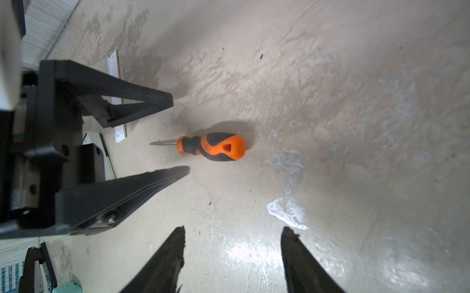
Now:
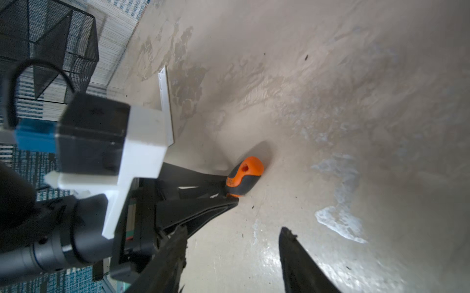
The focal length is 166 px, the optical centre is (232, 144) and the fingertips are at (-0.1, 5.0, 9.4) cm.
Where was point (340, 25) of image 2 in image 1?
[291, 29]
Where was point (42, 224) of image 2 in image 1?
out of view
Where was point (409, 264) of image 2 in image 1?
[338, 243]
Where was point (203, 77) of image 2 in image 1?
[160, 67]
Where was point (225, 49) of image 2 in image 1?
[184, 39]
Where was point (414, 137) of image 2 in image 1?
[345, 134]
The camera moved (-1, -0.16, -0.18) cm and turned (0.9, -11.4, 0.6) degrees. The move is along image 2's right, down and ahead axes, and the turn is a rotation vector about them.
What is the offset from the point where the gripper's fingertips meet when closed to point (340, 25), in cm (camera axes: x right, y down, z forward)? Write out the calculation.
Match in image 1: (291, 29)
Lens distortion: small
Corrected for the turn = (291, 29) rotated by (-0.9, 11.4, -0.6) degrees = (329, 21)
Disparity in x = 329 - 340 = -11 px
Pixels from centre = 329 - 232 = 97 px
Depth = (focal length * move right - pixels from centre * move ahead) / disparity = (166 * (-1) - 97 * (-0.18)) / (-11) = (-166 - (-17.46)) / (-11) = -148.54 / (-11) = 13.5 cm
Right of the camera ~ 8.9 cm
Down from the camera ~ -9.1 cm
From the fingertips = (right, down, depth) - fingertips = (8.9, -9.1, 13.5) - (-0.1, 5.0, 9.4) = (9.0, -14.1, 4.1) cm
Between the fingers? no
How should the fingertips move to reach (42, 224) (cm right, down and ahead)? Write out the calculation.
Match in image 1: out of view, so can't triangulate
Depth ~ 12.5 cm
Right of the camera ~ -14.4 cm
Down from the camera ~ 5.7 cm
From the fingertips = (right, down, depth) - fingertips = (-14.4, 5.7, 12.5) - (-0.1, 5.0, 9.4) = (-14.3, 0.7, 3.1) cm
Between the fingers? no
